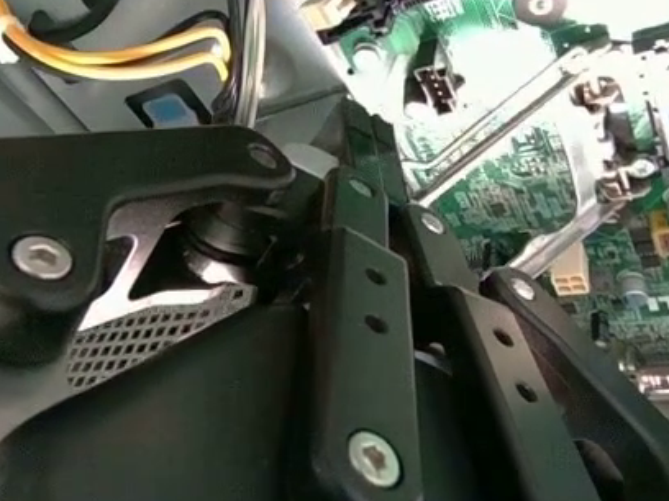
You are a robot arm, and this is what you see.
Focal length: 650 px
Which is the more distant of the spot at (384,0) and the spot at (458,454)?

spot at (384,0)

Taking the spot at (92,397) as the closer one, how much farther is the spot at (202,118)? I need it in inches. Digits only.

5.6

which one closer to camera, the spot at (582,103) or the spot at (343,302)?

spot at (343,302)

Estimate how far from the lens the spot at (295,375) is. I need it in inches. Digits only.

3.1

